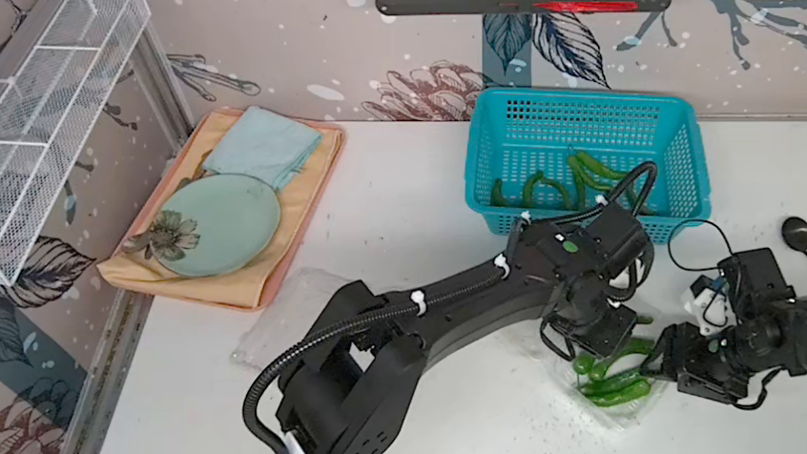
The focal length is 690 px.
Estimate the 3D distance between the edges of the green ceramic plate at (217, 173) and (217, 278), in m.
0.19
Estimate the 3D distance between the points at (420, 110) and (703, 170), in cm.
50.6
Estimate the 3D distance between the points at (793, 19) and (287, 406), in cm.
96.7
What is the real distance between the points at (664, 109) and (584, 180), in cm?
17.6
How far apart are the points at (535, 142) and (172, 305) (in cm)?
62.1
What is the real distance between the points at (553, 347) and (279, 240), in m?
0.50
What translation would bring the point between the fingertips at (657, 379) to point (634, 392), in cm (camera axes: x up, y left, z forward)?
-1.2, 3.4, -1.8
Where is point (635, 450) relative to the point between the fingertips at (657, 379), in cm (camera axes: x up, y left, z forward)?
-8.0, 3.7, -3.5
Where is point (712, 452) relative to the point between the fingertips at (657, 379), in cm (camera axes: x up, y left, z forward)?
-7.9, -5.6, -4.3
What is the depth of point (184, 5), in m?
1.08
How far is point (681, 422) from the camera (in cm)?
89.3
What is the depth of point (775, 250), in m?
1.06
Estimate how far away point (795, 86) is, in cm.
121.2
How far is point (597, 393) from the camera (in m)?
0.90
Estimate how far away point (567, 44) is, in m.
1.16
